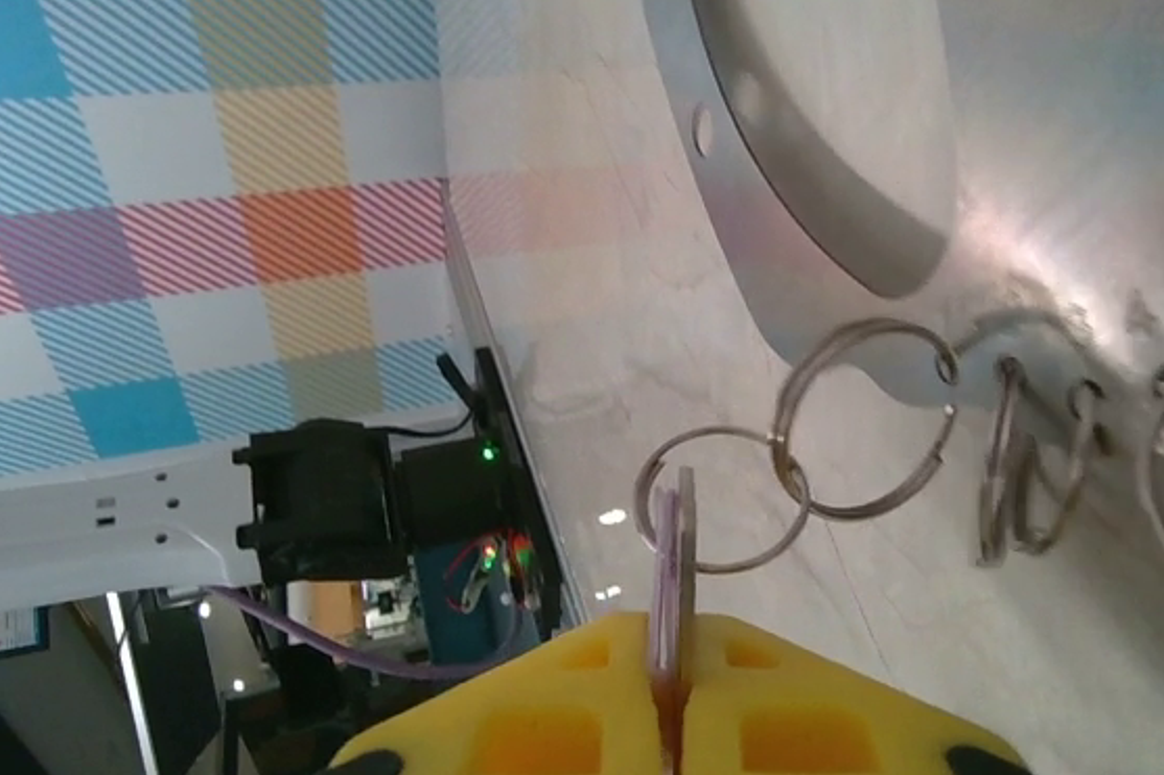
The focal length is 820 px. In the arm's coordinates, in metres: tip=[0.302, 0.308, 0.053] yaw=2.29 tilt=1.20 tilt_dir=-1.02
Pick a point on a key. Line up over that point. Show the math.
Key: pixel (667, 569)
Going straight down, the gripper lands at: (974, 578)
Gap right in the picture: about 0.006 m (as if seen from straight overhead; perspective puts the point's pixel left of the landing spot)
Gap up in the picture: about 0.016 m
Picture right, in the arm's axes = (cos(yaw), sin(yaw)) = (cos(2.29), sin(2.29)) = (-0.659, 0.752)
Picture up, in the arm's axes = (-sin(yaw), cos(yaw)) = (-0.752, -0.659)
Move = gap right * picture right + gap up * picture up = 0.006 * (-0.659, 0.752) + 0.016 * (-0.752, -0.659) = (-0.016, -0.006) m
New position = tip + move = (0.302, 0.308) + (-0.016, -0.006) = (0.286, 0.302) m
Distance to move = sqrt((-0.016)^2 + (-0.006)^2) = 0.017 m
Lined up before the move (within 0.02 m)? 0.017 < 0.02, so yes
